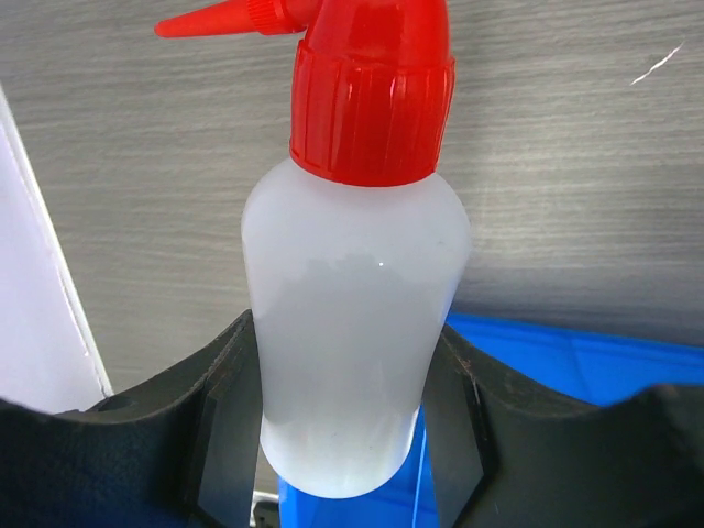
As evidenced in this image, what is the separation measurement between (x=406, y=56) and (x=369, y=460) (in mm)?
111

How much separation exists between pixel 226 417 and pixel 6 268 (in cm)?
40.7

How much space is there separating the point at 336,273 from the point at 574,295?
23.5cm

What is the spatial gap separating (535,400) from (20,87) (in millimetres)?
398

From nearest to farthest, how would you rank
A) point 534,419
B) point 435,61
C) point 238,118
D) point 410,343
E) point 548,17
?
1. point 534,419
2. point 435,61
3. point 410,343
4. point 548,17
5. point 238,118

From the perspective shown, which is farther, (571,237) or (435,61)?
(571,237)

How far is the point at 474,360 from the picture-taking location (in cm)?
9.8

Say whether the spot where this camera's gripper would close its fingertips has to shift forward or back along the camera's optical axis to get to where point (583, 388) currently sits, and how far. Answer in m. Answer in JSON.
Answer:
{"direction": "forward", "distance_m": 0.076}

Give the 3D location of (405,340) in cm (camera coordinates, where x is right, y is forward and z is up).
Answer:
(1.2, 10.2, -1.8)

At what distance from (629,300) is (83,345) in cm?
46.3

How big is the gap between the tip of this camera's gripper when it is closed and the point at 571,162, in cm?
17.5

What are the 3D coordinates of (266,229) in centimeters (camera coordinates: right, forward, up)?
(-1.8, 9.1, 0.8)

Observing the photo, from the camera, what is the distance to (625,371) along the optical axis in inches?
9.45

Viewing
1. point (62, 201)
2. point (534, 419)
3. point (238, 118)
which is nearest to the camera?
point (534, 419)

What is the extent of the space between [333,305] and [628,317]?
252 mm

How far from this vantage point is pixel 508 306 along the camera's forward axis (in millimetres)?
287

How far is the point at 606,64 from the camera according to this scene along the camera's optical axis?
22.0 cm

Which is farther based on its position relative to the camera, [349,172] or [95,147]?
[95,147]

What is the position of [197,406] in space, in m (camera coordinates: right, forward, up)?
(-0.027, 0.076, -0.025)

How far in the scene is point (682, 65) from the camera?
212 millimetres

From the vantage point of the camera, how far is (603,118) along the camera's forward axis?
0.23 m

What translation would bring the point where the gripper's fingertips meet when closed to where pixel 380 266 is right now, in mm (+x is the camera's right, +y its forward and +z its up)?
(9, -62, 18)

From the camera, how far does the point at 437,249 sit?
0.295 feet

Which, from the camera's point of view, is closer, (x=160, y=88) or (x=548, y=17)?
(x=548, y=17)

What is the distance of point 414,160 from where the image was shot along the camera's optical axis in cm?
8.5

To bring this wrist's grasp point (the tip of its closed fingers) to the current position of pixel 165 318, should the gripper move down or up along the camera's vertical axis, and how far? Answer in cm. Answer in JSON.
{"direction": "down", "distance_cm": 2.7}

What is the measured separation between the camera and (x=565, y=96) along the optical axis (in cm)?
23.0
